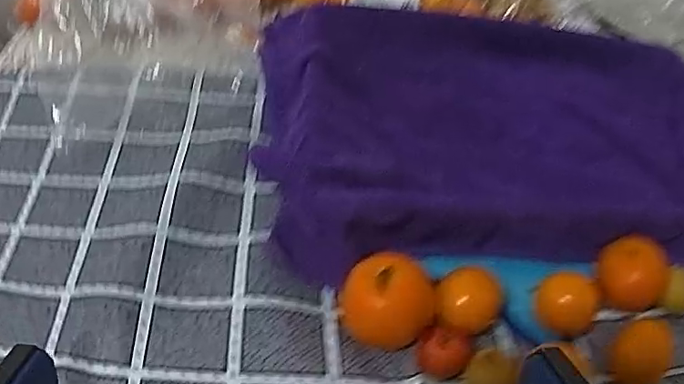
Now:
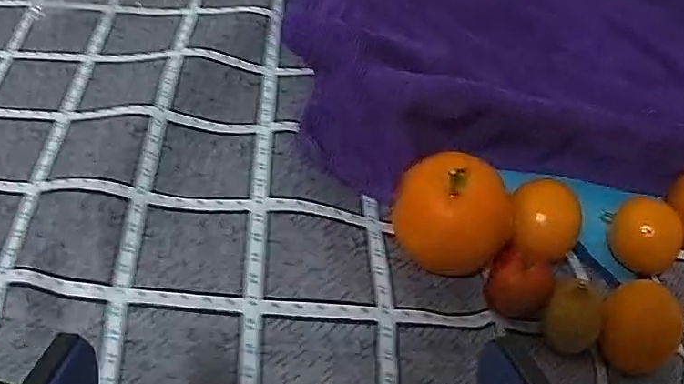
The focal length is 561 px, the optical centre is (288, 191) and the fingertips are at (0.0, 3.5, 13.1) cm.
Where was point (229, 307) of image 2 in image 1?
[215, 379]
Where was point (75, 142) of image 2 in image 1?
[96, 256]
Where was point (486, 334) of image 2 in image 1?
out of view
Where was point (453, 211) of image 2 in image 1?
[383, 302]
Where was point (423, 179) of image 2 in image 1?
[360, 277]
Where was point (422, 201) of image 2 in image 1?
[359, 295]
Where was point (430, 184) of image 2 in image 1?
[365, 281]
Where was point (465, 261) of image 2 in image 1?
[397, 339]
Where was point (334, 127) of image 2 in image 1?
[296, 237]
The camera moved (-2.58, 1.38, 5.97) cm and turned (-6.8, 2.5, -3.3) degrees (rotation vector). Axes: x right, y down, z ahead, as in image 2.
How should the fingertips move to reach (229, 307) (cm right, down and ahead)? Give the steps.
Match in image 1: (215, 379)
Lens distortion: too large to triangulate
Depth: about 17.2 cm
Right of the camera = (x - centre x) * depth / focal length = (229 - 288) * 17.2 / 561 = -1.8 cm
Down from the camera = (y - centre y) * depth / focal length = (307 - 191) * 17.2 / 561 = 3.6 cm
Offset = (right, down, depth) - fingertips = (-1.8, 3.6, 17.2) - (0.0, 3.5, 13.1) = (-1.8, 0.1, 4.1) cm
If I closed now, would that point be between the fingertips? no
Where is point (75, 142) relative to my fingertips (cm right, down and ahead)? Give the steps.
Match in image 1: (96, 256)
Lens distortion: too large to triangulate
Depth: about 20.8 cm
Right of the camera: about -8.4 cm
Down from the camera: about -1.9 cm
Offset = (right, down, depth) - fingertips = (-8.4, -1.9, 20.8) - (0.0, 3.5, 13.1) = (-8.4, -5.4, 7.7) cm
If I closed now, would that point be between the fingertips? no
